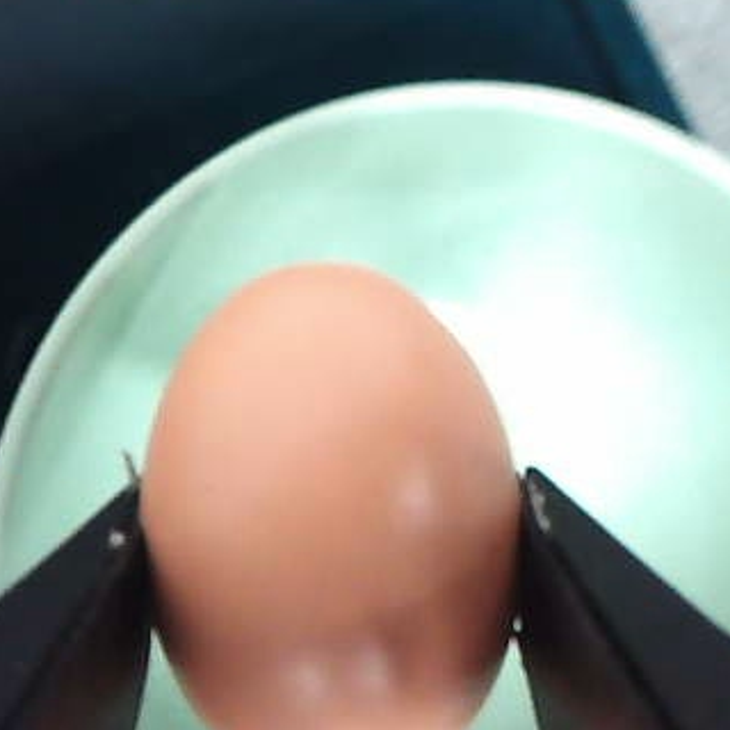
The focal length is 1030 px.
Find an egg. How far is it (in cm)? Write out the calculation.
Position in the image: (331, 482)
Edges: (144, 531), (516, 531)
Size in the image = 516 − 144 = 372 px
True size ≈ 3.8 cm
Depth = focal length × true size ÷ size in the image = 1030 × 3.8 ÷ 372 = 10.5 cm
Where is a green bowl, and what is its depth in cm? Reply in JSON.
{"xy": [683, 357], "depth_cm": 17.9}
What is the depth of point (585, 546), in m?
0.10
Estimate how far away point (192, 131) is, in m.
0.20
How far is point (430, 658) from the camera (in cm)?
9.7
